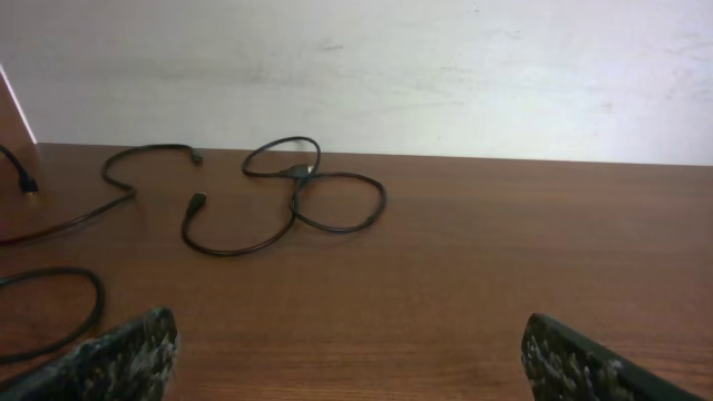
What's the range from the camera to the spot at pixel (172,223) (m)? Roughly 0.438 meters from the viewpoint.
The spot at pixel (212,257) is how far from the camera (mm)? Looks like 387 millimeters.
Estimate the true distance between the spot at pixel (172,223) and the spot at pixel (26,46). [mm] They're about 425 millimeters apart.
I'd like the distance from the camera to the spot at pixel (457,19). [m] 0.541 meters or so.
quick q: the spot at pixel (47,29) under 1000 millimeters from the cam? yes
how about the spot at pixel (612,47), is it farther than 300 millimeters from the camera yes
